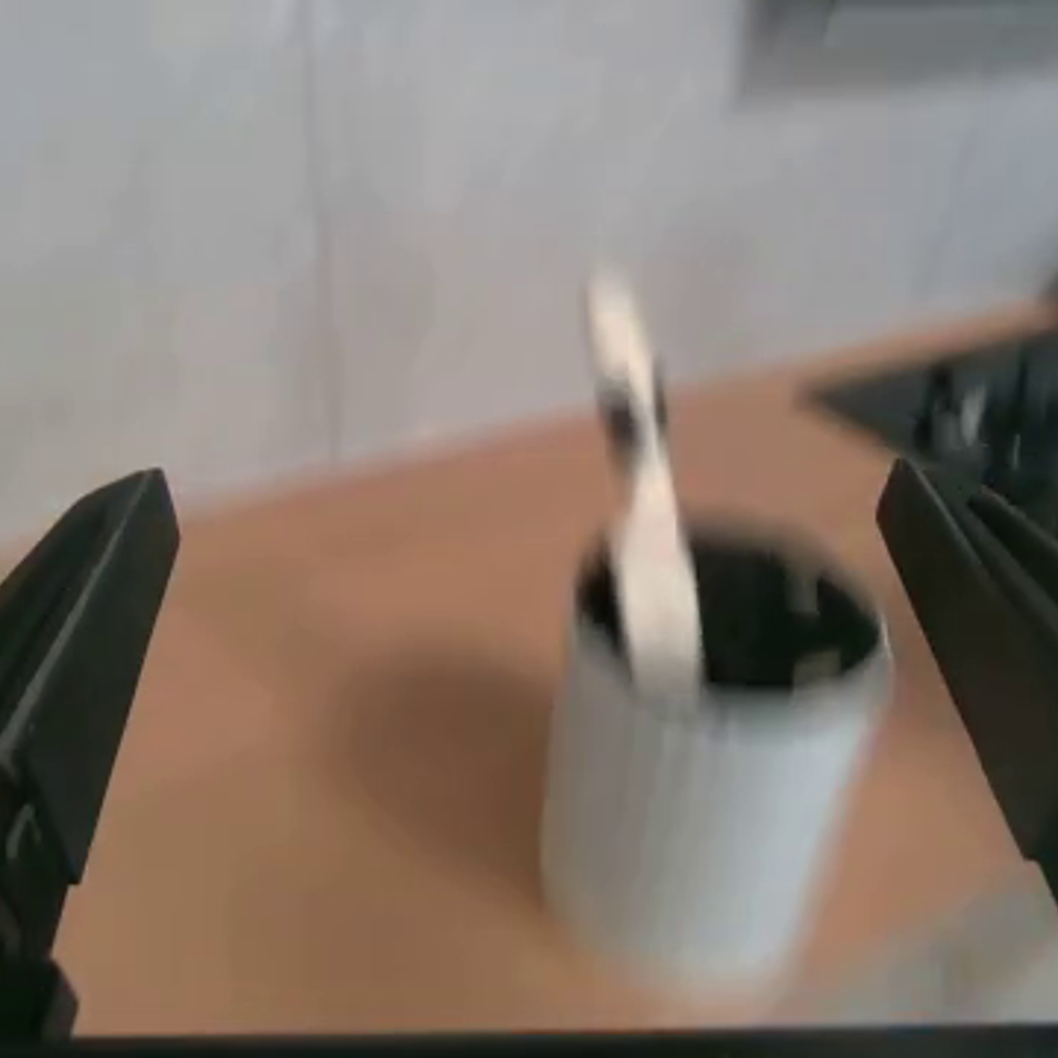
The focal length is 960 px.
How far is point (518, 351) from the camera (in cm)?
92.5
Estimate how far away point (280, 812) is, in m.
0.569
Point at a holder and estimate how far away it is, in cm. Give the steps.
Pixel: (715, 780)
Edges: (554, 729), (849, 782)
Size in pixels = √((849 - 554)² + (782 - 729)²) = 300 px
True size ≈ 13.5 cm
Depth = focal length × true size / size in pixels = 960 × 13.5 / 300 = 43.2 cm
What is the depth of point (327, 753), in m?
0.605
